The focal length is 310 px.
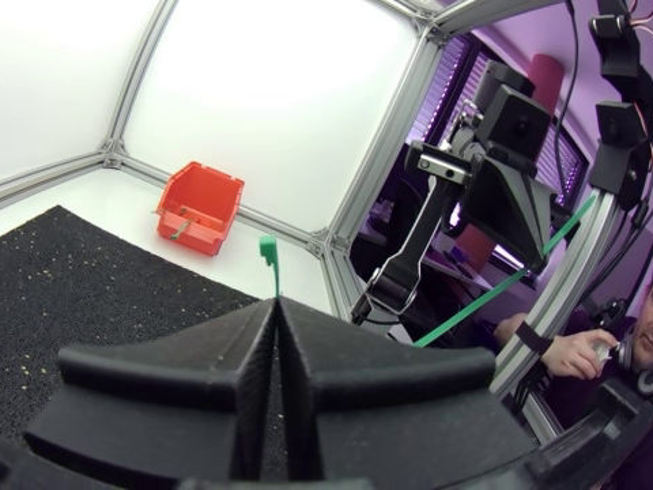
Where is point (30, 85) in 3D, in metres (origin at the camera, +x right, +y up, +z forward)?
(-0.512, 0.280, 0.296)

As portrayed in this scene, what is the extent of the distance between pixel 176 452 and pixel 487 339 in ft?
10.107

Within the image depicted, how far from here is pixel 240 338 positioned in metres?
0.060

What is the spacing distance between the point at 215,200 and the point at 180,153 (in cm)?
20.3

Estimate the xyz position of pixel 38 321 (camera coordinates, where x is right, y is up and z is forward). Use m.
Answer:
(-0.313, -0.097, 0.225)

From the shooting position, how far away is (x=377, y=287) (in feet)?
1.715

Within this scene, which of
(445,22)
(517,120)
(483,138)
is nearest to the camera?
(517,120)

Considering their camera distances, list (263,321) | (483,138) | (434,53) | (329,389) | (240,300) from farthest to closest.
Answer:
(434,53), (240,300), (483,138), (263,321), (329,389)

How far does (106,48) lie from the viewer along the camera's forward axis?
0.471 m

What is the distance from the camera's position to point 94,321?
11.19 inches

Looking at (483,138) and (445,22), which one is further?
(445,22)

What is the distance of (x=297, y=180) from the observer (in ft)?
2.790

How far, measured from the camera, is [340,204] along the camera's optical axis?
88.2cm

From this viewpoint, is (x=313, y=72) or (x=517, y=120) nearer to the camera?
(x=517, y=120)

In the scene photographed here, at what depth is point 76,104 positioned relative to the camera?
1.552 ft

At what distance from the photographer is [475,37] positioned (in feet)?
7.050

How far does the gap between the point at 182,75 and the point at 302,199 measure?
1.625 ft

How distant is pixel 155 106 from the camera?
703mm

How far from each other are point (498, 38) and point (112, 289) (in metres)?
3.145

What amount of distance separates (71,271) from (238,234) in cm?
45.7

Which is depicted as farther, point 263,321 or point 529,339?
point 529,339

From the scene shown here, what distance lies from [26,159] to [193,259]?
16.72 inches

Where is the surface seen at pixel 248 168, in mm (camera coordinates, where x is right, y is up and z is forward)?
(-214, 213, 816)
